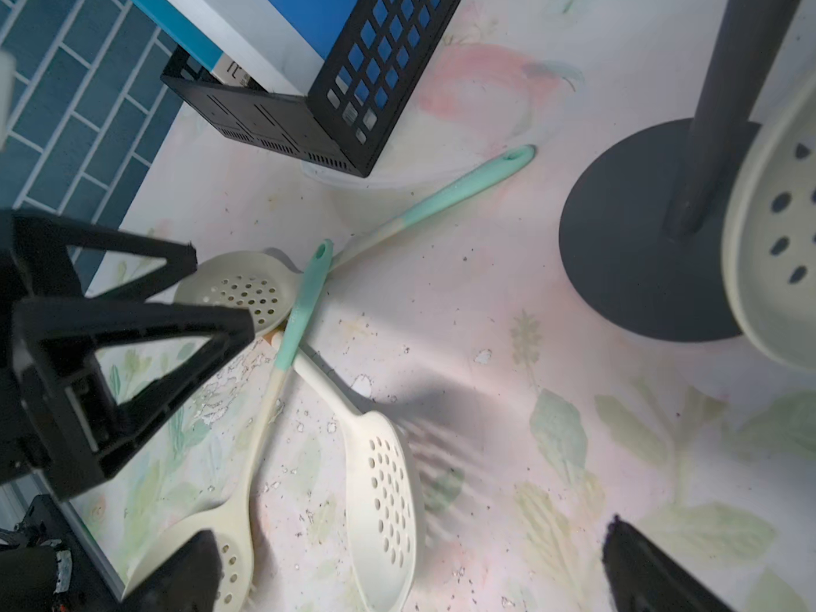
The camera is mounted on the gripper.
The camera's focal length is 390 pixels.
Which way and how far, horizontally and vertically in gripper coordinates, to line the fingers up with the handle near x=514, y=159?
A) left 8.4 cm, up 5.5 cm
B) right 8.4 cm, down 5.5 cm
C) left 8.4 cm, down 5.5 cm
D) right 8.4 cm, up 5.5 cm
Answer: D
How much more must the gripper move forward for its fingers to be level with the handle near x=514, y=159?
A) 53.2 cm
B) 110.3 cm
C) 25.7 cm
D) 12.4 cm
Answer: C
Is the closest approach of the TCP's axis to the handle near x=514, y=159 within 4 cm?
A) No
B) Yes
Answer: A
